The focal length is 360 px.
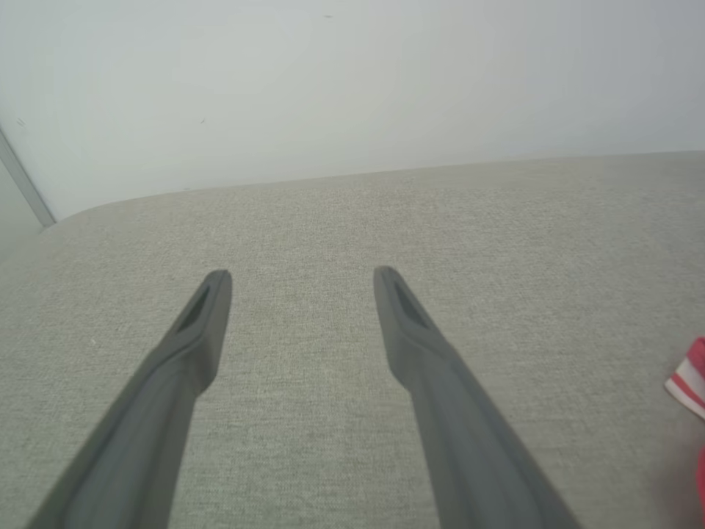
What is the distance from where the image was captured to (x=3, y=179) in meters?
0.54

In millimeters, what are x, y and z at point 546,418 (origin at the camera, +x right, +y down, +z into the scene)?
(91, 73, 177)

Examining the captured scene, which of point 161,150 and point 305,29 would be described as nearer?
point 305,29

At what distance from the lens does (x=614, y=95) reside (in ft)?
1.80

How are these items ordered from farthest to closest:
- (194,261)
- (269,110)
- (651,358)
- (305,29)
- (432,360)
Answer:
(269,110) → (305,29) → (194,261) → (651,358) → (432,360)

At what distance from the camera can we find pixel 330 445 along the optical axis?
6.71 inches

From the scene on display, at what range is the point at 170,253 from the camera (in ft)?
1.00

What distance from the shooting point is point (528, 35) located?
498 mm

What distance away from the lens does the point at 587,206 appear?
0.32 meters

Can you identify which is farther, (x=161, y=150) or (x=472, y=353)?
(x=161, y=150)

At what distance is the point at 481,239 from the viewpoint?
0.29 m

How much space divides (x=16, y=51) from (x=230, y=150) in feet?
1.14

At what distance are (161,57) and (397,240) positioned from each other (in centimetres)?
46.9

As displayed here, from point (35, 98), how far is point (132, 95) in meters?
0.17

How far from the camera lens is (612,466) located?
161 millimetres

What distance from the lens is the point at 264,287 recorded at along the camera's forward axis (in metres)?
0.26

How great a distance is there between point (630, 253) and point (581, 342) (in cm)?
10.2

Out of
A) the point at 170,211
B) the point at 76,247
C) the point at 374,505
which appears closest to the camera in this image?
the point at 374,505

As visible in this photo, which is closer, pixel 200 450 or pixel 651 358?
pixel 200 450

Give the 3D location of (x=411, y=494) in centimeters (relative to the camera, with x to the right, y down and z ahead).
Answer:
(2.5, 9.7, 15.5)

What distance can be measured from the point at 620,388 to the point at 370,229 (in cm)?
19.4

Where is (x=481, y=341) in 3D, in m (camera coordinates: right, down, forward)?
(0.073, 0.043, 0.212)

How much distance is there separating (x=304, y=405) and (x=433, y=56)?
50.9 cm
